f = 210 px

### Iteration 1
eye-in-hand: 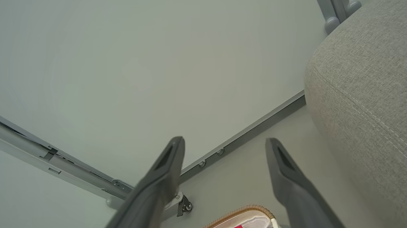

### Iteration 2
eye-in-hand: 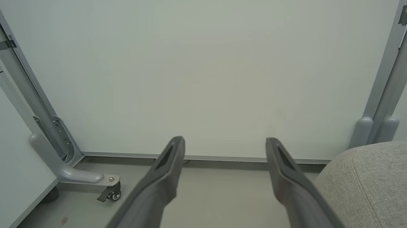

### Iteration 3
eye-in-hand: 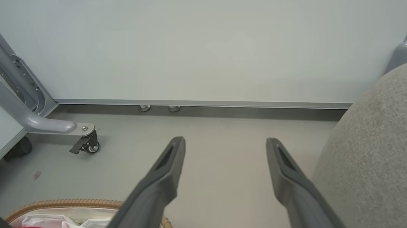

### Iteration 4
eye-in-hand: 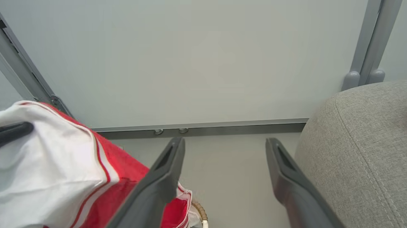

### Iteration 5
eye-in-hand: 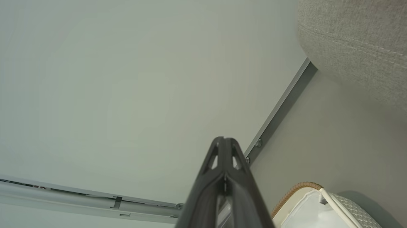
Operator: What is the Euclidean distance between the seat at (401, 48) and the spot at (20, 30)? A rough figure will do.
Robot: approx. 29 inches
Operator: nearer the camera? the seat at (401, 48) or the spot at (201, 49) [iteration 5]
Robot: the seat at (401, 48)
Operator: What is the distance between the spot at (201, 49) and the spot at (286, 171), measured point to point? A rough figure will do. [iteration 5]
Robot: approx. 19 inches
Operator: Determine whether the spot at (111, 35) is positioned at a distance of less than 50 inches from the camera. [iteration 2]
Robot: yes
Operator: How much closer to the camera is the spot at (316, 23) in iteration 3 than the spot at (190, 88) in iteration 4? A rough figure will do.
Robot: 11 inches
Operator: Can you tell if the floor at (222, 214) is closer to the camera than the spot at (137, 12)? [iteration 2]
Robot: no
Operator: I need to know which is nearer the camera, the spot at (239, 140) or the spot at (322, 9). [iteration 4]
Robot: the spot at (322, 9)
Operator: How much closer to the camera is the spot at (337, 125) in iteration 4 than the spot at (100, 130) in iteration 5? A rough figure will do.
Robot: 16 inches
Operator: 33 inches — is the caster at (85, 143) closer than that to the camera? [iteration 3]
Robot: yes
